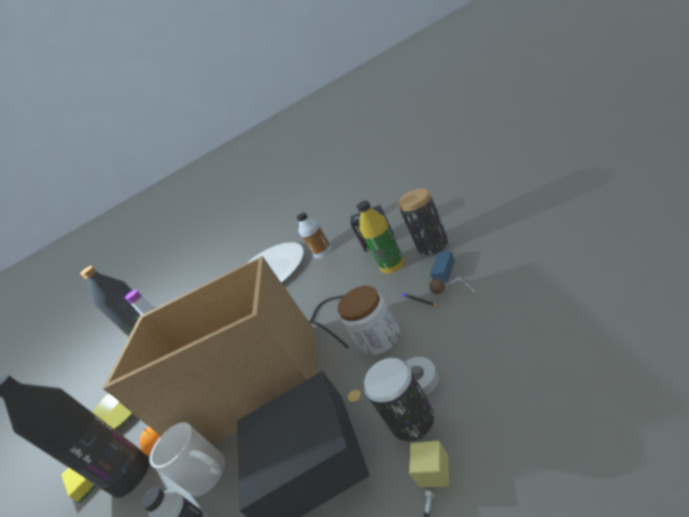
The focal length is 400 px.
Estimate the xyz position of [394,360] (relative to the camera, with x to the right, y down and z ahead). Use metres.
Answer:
(0.074, 0.149, 0.583)

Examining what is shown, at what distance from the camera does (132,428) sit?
92.4 centimetres

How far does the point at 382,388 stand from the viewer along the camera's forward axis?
0.552 m

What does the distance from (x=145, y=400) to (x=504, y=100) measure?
4.917ft

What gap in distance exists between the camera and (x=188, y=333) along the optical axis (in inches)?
34.33

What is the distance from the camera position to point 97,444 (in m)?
0.720

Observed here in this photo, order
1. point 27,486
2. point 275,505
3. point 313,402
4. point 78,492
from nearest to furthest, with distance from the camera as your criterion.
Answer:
point 275,505 < point 313,402 < point 78,492 < point 27,486

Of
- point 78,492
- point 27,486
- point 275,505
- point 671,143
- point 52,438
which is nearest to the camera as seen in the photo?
point 275,505

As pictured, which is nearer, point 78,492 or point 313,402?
point 313,402

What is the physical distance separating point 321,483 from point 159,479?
393 mm

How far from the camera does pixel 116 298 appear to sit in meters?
0.998

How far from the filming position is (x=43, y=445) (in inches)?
26.49

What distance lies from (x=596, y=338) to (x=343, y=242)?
0.716 metres

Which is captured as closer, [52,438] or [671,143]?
[52,438]

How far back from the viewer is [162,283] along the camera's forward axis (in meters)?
1.584

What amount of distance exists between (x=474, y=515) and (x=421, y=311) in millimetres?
378

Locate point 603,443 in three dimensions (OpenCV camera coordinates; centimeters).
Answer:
(31.4, 22.4, 48.1)

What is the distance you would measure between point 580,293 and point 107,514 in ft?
3.111

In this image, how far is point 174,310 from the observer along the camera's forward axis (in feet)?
2.753

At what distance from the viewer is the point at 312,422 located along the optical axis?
0.599 metres

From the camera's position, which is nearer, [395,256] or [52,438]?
[52,438]

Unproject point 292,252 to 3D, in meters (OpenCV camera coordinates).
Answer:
(-0.165, -0.019, 1.253)

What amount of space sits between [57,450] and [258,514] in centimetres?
39.9
